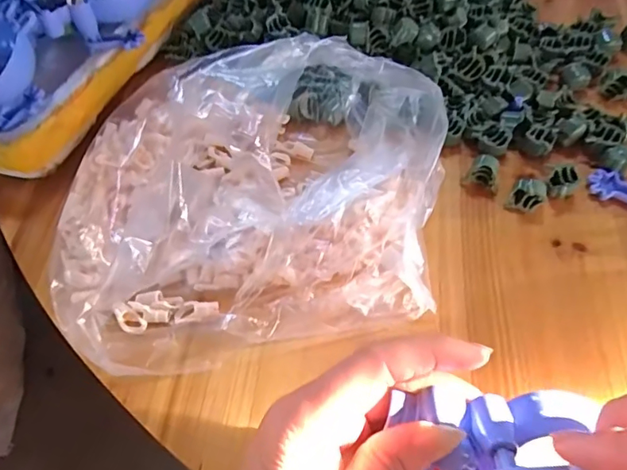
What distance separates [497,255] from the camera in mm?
291

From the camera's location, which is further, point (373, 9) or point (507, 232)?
point (373, 9)

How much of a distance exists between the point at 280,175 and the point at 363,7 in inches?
5.79

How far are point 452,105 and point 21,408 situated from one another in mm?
1037

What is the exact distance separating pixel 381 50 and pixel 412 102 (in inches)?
3.32

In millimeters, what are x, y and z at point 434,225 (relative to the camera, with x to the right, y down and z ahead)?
(70, -5, 299)

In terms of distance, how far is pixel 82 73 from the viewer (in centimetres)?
31.7

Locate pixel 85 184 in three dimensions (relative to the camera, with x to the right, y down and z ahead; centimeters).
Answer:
(-14.0, -3.1, 30.1)

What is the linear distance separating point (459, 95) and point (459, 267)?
123mm

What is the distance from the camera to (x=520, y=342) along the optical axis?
0.868 ft

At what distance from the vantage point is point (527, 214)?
0.998 ft

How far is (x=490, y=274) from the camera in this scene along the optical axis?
28.4 centimetres

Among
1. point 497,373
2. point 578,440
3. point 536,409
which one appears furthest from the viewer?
point 497,373

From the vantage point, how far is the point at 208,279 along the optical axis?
0.274 meters

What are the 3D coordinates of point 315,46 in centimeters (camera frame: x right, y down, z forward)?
(0.1, -10.7, 28.6)

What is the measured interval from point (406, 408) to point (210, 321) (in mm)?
119

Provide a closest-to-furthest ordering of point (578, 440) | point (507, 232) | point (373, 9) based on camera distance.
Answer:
point (578, 440) → point (507, 232) → point (373, 9)

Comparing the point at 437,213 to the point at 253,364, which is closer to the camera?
the point at 253,364

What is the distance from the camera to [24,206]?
315 mm

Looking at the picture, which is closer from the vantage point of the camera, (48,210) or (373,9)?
(48,210)

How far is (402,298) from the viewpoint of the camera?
265 mm

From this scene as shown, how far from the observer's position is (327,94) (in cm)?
33.7

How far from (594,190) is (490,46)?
4.91 inches
